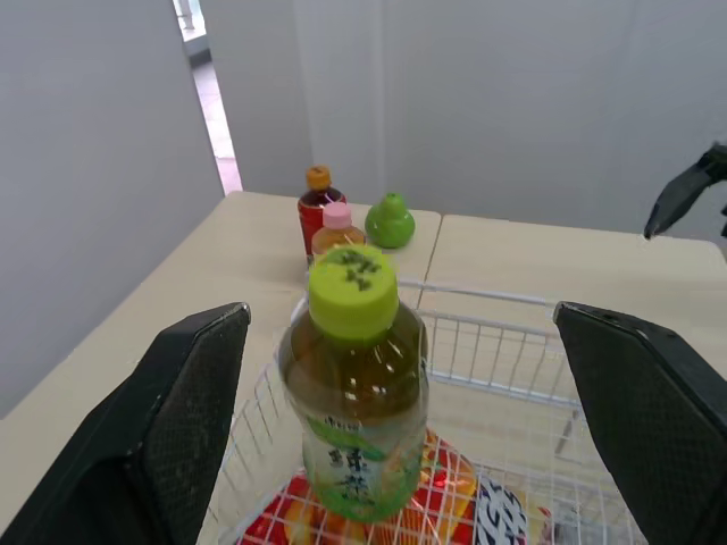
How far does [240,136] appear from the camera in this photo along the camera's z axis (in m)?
0.940

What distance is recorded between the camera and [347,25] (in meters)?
0.947

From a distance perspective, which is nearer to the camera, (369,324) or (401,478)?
(369,324)

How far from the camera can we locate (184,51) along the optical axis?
31.95 inches

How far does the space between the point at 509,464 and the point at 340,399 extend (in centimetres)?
31.7

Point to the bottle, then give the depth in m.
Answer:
(356,386), 0.154 m

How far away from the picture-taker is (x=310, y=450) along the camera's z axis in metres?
0.190

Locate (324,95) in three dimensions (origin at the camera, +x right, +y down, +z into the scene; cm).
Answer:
(-8.4, -36.1, 90.9)

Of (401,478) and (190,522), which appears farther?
(401,478)

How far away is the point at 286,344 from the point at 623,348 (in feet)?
0.394

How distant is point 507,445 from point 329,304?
35.1 cm

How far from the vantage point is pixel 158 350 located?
73mm

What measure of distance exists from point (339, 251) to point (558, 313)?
8.1 cm

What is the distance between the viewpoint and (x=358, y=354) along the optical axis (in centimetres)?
15.4

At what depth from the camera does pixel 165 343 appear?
2.92 inches

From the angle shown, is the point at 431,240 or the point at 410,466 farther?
the point at 431,240

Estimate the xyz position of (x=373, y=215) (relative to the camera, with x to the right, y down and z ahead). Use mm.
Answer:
(11, -83, 642)

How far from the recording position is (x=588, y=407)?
89 millimetres
